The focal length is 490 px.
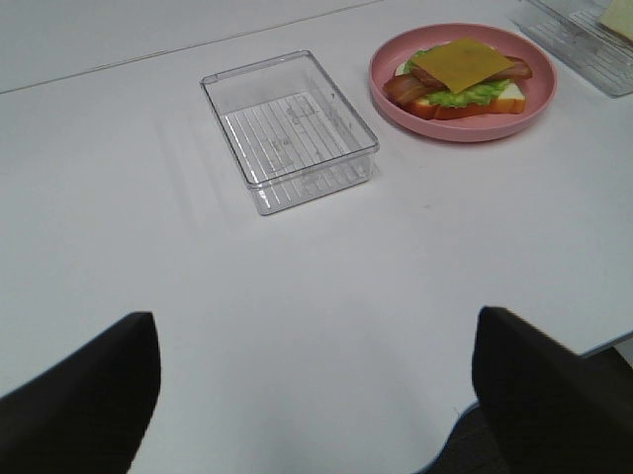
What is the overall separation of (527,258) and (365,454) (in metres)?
0.218

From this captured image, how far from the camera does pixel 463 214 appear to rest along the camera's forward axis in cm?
46.2

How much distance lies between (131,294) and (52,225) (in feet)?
0.414

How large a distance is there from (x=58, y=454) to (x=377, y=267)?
36.5 cm

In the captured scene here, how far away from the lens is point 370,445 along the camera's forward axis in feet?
1.093

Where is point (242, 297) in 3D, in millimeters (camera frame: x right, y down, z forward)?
(-61, 70, 414)

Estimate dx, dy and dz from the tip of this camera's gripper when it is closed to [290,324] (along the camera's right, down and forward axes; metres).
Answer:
(-0.020, 0.057, 0.275)

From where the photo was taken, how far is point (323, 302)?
1.336 feet

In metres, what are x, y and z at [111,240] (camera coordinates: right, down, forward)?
(-0.192, 0.023, 0.463)

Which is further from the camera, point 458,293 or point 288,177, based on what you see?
point 288,177

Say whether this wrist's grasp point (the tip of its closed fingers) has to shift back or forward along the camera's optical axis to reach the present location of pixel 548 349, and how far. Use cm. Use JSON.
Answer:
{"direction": "back", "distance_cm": 2.5}

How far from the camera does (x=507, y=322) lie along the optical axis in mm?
107

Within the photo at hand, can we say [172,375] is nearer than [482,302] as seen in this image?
Yes

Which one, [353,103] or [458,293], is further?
[353,103]

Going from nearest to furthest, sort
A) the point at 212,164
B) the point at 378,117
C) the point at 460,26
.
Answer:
the point at 212,164, the point at 378,117, the point at 460,26

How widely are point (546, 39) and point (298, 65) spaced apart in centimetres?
33.0

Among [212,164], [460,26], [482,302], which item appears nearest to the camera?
[482,302]

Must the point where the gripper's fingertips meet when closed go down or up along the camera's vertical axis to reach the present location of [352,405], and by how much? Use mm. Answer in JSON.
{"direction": "down", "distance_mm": 104}

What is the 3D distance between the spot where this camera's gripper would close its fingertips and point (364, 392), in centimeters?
25.8

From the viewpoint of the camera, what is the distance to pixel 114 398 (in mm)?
96

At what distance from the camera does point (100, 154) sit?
21.41 inches

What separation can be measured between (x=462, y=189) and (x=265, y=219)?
19.6cm

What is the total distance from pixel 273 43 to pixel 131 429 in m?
0.641

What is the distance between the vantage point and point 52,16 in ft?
2.496

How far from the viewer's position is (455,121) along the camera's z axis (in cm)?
54.2

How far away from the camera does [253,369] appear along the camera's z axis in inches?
14.66

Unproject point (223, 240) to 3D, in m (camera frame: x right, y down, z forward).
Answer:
(-0.086, 0.023, 0.456)
